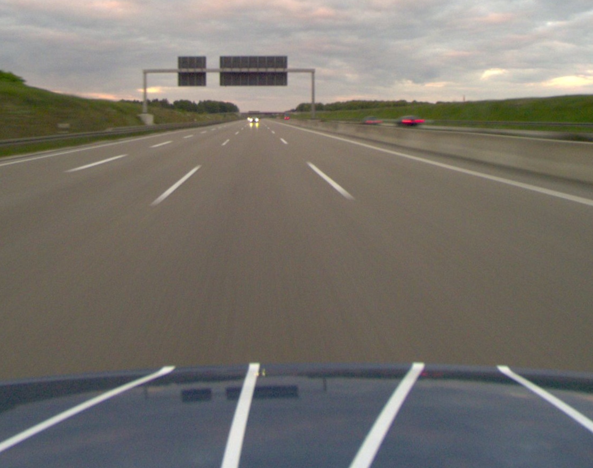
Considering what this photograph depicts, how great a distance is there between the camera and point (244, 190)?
10.9 meters

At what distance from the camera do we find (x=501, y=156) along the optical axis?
13.6 metres

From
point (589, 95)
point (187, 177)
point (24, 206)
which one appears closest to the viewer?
point (24, 206)

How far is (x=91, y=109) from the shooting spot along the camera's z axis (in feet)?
152

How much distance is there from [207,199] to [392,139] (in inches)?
640

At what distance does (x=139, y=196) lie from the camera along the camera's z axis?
401 inches

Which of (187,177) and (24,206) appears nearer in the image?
(24,206)

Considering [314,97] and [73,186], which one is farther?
[314,97]

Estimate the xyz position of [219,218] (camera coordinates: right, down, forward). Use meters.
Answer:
(-1.28, -0.25, 7.95)

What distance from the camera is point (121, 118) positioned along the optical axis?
5221 centimetres

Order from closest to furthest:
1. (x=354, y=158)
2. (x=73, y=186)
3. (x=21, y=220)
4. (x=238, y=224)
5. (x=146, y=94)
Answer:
(x=238, y=224) < (x=21, y=220) < (x=73, y=186) < (x=354, y=158) < (x=146, y=94)

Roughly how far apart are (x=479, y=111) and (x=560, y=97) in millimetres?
14083

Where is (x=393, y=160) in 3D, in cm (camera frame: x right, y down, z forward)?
(318, -248, 1647)

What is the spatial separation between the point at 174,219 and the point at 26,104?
108ft

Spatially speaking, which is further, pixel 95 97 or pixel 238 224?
pixel 95 97

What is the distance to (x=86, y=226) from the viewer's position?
7.57m

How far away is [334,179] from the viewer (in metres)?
12.1

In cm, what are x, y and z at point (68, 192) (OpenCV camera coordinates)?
(-532, -92, 1091)

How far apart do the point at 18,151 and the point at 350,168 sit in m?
17.4

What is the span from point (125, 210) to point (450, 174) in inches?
326

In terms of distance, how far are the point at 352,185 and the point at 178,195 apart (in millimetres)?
3883

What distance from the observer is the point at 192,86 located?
6187 cm

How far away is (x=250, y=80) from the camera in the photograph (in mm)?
62450
